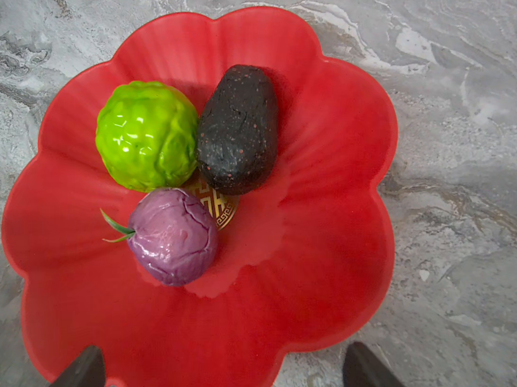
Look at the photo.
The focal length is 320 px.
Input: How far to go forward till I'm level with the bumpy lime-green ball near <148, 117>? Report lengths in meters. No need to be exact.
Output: 0.13 m
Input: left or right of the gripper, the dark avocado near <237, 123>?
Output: right
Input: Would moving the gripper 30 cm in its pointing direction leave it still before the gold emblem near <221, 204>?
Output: no
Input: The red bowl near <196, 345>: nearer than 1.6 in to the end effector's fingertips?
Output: no
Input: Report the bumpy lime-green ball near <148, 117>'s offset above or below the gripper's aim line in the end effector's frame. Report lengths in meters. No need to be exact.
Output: 0.03 m up
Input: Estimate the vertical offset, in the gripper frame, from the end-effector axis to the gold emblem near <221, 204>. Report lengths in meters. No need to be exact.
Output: 0.03 m down
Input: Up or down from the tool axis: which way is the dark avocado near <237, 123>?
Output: up
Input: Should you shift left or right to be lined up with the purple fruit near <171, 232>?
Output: left
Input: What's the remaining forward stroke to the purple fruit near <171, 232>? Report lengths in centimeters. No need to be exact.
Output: 9 cm
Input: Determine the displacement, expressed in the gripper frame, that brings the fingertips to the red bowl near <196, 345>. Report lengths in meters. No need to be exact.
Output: 0.01 m left, then 0.08 m down, then 0.06 m forward
